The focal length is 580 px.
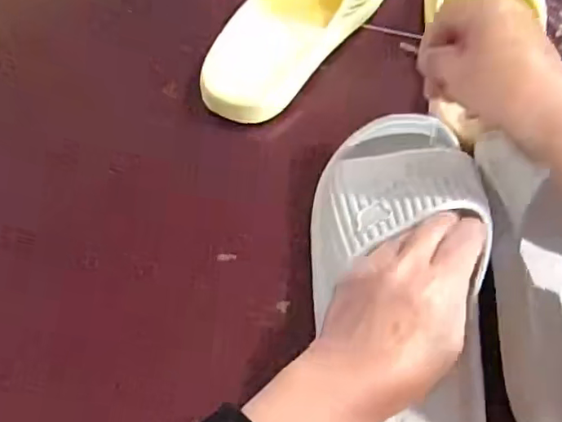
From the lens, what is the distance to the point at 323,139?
0.511 m

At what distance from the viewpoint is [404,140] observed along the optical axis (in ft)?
1.428

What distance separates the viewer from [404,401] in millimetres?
295

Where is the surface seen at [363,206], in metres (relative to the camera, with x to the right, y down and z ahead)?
(0.054, -0.001, 0.383)

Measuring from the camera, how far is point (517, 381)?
0.341m

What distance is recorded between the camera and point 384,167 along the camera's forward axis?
411 millimetres

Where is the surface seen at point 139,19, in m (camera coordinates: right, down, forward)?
(-0.153, -0.203, 0.646)

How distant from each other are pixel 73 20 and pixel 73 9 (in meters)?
0.013

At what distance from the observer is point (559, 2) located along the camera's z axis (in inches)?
23.36

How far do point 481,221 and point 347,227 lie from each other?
0.083 meters

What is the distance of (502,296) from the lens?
0.370 m

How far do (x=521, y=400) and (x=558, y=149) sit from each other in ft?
0.476

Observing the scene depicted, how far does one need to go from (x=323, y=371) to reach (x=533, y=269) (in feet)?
0.714

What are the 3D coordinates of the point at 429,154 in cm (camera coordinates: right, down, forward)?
(10.2, -3.7, 40.7)

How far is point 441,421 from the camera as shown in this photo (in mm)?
328

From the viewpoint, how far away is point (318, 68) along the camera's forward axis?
527mm

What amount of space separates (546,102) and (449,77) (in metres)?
0.077

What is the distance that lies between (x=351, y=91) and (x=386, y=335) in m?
0.287
